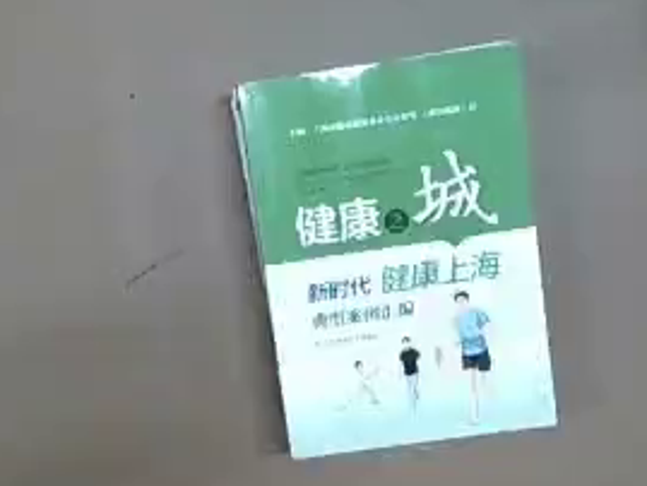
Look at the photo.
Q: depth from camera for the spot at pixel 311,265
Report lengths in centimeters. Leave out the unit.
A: 58.7
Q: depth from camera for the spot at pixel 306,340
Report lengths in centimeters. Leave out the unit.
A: 59.0
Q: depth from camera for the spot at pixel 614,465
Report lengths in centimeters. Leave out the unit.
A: 65.5
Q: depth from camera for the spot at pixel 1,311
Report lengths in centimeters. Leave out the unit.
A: 61.1
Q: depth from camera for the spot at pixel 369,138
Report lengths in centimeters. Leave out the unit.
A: 58.3
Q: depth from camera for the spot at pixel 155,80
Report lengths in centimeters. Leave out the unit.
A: 61.1
